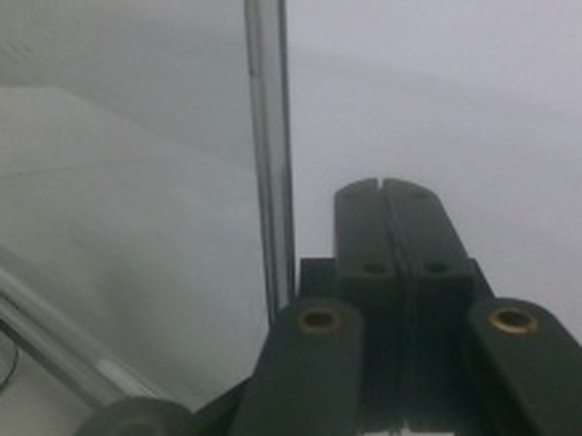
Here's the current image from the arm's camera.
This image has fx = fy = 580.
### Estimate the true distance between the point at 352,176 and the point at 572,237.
0.080 m

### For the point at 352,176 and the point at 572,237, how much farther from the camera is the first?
0.038 m

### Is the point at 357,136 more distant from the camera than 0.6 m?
No

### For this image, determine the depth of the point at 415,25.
0.266 m

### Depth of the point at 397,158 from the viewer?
0.219 m

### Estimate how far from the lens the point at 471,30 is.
0.255 m

